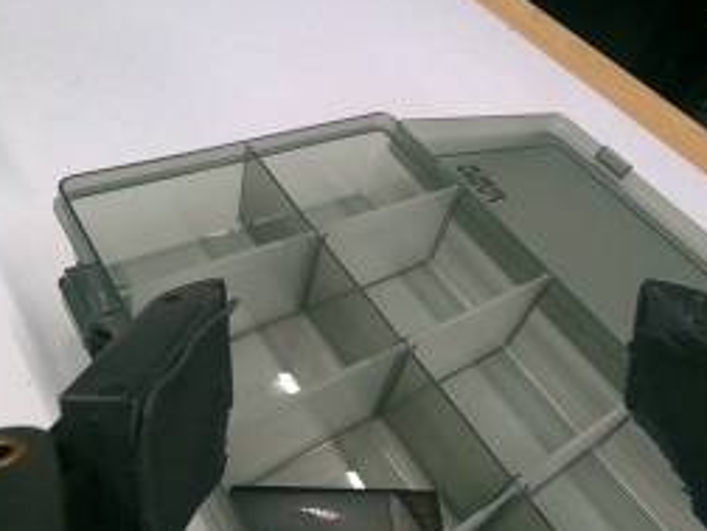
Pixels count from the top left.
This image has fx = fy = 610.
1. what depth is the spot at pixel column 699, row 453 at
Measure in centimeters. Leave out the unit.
7.5
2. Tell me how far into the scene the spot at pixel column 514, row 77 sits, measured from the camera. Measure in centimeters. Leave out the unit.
39.3
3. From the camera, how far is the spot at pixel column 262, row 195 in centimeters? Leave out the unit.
21.9
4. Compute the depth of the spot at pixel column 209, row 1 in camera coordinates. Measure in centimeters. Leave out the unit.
37.1
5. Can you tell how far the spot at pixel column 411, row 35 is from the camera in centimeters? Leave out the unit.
40.0
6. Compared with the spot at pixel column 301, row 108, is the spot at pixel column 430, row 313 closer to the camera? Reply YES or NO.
YES
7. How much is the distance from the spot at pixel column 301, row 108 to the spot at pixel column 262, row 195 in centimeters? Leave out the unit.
11.4
